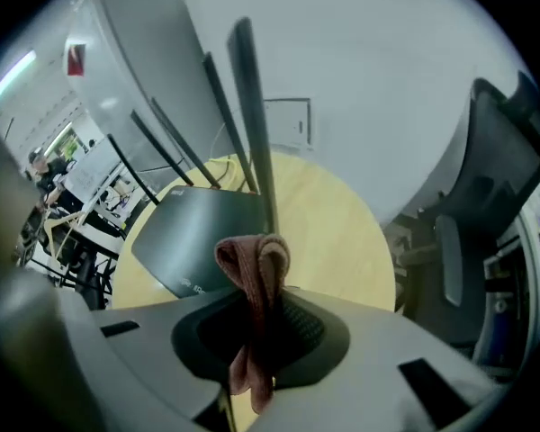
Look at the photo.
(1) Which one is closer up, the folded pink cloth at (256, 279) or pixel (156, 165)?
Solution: I'd say the folded pink cloth at (256, 279).
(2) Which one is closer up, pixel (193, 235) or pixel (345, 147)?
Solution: I'd say pixel (193, 235).
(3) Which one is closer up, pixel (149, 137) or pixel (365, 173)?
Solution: I'd say pixel (149, 137).
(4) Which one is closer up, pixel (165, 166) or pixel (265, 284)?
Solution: I'd say pixel (265, 284).
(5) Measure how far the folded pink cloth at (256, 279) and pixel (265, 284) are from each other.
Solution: roughly 0.8 cm
